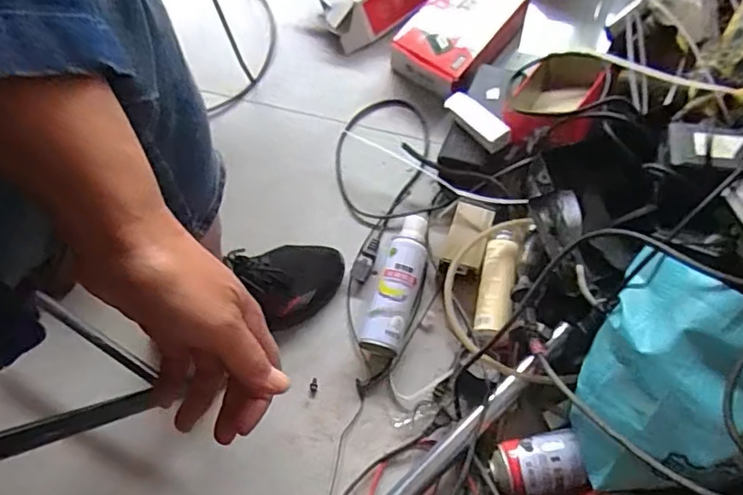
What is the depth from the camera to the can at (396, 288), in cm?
73.3
